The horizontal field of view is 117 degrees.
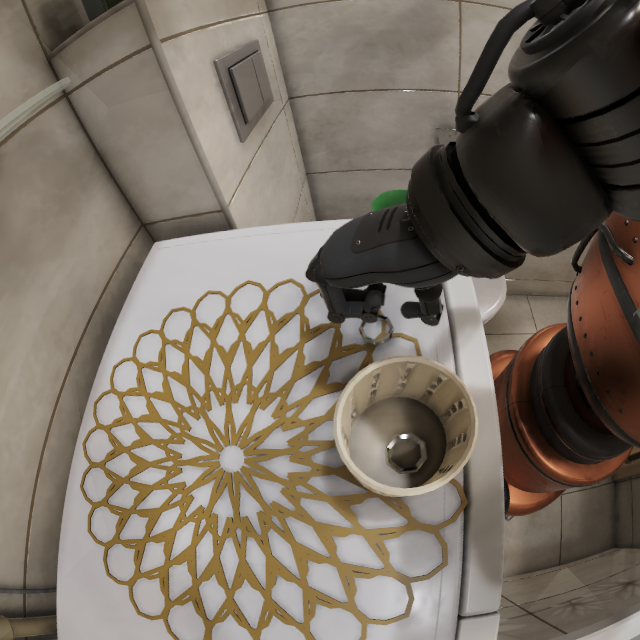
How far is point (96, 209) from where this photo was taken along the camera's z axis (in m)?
0.339

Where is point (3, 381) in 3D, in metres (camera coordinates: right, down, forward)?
(-0.335, 0.065, 0.206)

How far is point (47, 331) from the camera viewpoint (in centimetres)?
27.3

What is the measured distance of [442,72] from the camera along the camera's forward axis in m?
0.559

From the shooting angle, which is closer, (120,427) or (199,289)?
(120,427)

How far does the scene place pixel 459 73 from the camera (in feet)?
1.806

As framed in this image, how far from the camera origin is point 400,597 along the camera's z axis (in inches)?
6.18

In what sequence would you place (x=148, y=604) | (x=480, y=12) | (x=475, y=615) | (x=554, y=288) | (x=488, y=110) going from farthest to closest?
(x=554, y=288) → (x=480, y=12) → (x=148, y=604) → (x=475, y=615) → (x=488, y=110)

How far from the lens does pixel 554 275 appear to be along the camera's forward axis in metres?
1.081

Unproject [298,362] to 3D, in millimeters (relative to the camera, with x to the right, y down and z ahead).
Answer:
(-19, 37, 274)

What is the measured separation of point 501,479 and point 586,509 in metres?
1.118

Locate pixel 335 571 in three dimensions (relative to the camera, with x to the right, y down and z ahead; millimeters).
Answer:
(11, 182, 176)

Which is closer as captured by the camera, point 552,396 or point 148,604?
point 148,604

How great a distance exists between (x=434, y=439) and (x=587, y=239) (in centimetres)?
33.8

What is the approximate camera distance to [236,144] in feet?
1.392

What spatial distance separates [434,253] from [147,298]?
0.352 metres

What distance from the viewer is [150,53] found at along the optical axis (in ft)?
0.704

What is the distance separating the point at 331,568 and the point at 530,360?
61.4 centimetres

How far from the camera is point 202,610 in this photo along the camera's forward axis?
161mm

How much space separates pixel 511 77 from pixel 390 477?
0.236 m

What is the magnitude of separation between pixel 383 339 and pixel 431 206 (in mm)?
170

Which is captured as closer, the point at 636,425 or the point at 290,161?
the point at 636,425

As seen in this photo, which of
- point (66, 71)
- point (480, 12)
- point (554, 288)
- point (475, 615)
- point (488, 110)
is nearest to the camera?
point (488, 110)
